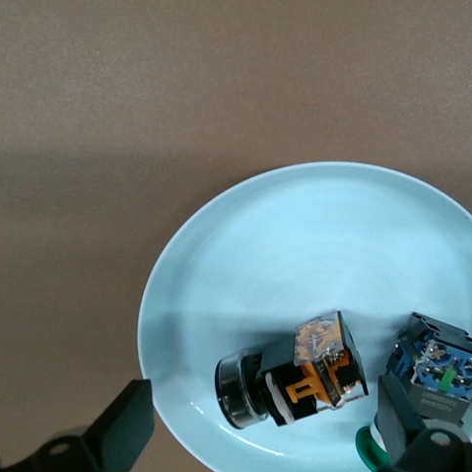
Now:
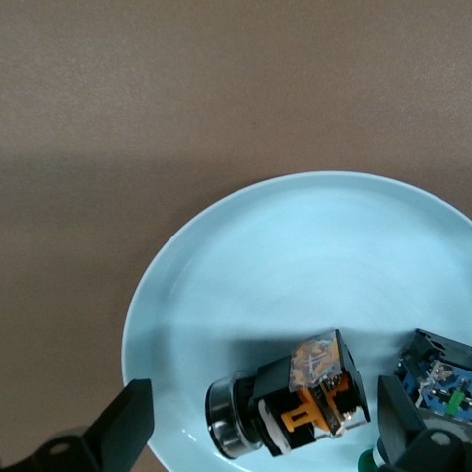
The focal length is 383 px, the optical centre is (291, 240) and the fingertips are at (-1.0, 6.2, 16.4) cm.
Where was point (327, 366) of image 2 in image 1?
[330, 343]
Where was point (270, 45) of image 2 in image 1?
[282, 43]
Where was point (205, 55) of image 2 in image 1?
[221, 50]
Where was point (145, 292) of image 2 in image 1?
[159, 275]
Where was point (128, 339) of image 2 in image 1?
[143, 323]
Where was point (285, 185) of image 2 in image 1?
[293, 174]
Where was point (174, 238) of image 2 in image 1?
[189, 222]
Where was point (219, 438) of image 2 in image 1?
[227, 409]
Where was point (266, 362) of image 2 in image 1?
[272, 340]
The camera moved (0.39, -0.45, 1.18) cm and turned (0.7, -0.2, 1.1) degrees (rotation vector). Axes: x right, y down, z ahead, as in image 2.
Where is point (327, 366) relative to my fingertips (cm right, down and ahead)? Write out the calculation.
Match in image 1: (330, 343)
Lens distortion: small
With the camera's turn undone = (330, 343) rotated by (-0.7, 0.2, -1.1) degrees = (334, 347)
Disparity in y = 347 - 366 = -19 px
Pixels from centre = 347 - 240 = 107 px
Depth = (focal length · move down - pixels from centre · move ahead) / disparity = (383 · (-0.45) - 107 · 1.18) / (-19) = (-172.35 - 126.26) / (-19) = -298.61 / (-19) = 15.7 cm
Right of the camera = (x - centre x) · depth / focal length = (327 - 291) · 15.7 / 383 = 1.5 cm
Down from the camera = (y - centre y) · depth / focal length = (366 - 240) · 15.7 / 383 = 5.2 cm
Offset = (right, down, depth) - fingertips = (1.5, 5.2, 15.7) - (-1.0, 6.2, 16.4) = (2.5, -1.0, -0.7) cm
Would closing now pinch that exact spot? maybe
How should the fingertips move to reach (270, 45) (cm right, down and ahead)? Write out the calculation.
Match in image 1: (282, 43)
Lens distortion: small
With the camera's turn undone = (282, 43) rotated by (-0.7, 0.2, -1.1) degrees = (280, 49)
Disparity in x = 280 - 270 = 10 px
Pixels from centre = 280 - 291 = -11 px
Depth = (focal length · move right - pixels from centre · move ahead) / disparity = (383 · 0.39 - (-11) · 1.18) / 10 = (149.37 - (-12.98)) / 10 = 162.35 / 10 = 16.2 cm
Right of the camera = (x - centre x) · depth / focal length = (270 - 291) · 16.2 / 383 = -0.9 cm
Down from the camera = (y - centre y) · depth / focal length = (45 - 240) · 16.2 / 383 = -8.2 cm
Offset = (right, down, depth) - fingertips = (-0.9, -8.2, 16.2) - (-1.0, 6.2, 16.4) = (0.1, -14.4, -0.2) cm
Would closing now pinch that exact spot? no
